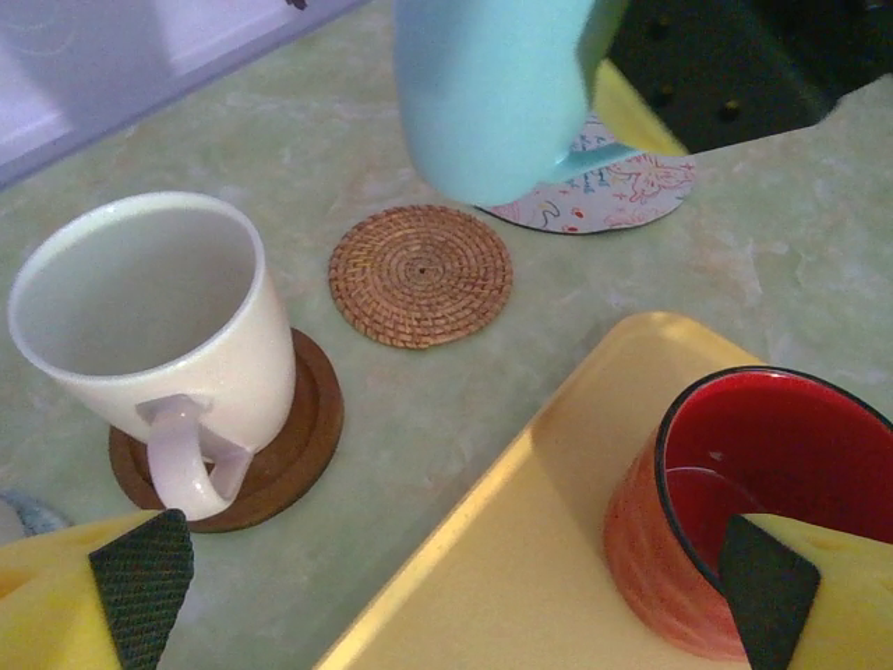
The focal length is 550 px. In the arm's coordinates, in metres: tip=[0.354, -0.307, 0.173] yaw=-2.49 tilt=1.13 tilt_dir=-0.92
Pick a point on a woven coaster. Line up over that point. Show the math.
Woven coaster: at (420, 274)
Going straight down, the gripper lands at: (451, 630)
Offset right in the image ≈ -0.020 m
Offset up in the image ≈ 0.184 m
Image right, in the arm's axes = (cos(yaw), sin(yaw)) = (cos(-2.49), sin(-2.49)) = (-0.795, -0.606)
Image up, in the arm's axes = (-sin(yaw), cos(yaw)) = (0.606, -0.795)
Move = offset right · image right + offset up · image up = -0.020 · (-0.795, -0.606) + 0.184 · (0.606, -0.795) = (0.127, -0.134) m
New position = tip + move = (0.354, -0.307) + (0.127, -0.134) = (0.481, -0.441) m
Distance to move = √(0.127² + (-0.134)²) = 0.185 m
Lined up to begin with (within 0.02 m)? 0.185 ≥ 0.02, so no
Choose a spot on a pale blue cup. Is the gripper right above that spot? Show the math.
Pale blue cup: at (489, 91)
Going straight down, the gripper lands at: (451, 630)
Offset right in the image ≈ 0.010 m
Offset up in the image ≈ 0.127 m
Image right, in the arm's axes = (cos(yaw), sin(yaw)) = (cos(-2.49), sin(-2.49)) = (-0.795, -0.606)
Image up, in the arm's axes = (-sin(yaw), cos(yaw)) = (0.606, -0.795)
Move = offset right · image right + offset up · image up = 0.010 · (-0.795, -0.606) + 0.127 · (0.606, -0.795) = (0.069, -0.107) m
New position = tip + move = (0.354, -0.307) + (0.069, -0.107) = (0.423, -0.414) m
Distance to move = √(0.069² + (-0.107)²) = 0.127 m
Lined up (within 0.02 m)? 0.127 ≥ 0.02, so no
